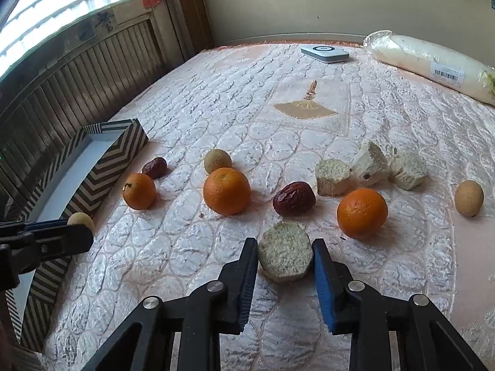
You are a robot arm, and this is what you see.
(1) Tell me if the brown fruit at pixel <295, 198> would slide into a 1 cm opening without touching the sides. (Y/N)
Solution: N.
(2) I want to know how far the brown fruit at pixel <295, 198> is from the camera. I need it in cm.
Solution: 13.9
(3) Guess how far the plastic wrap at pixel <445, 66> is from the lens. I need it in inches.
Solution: 8.7
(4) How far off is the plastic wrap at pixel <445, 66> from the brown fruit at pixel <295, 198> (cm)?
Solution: 33.3
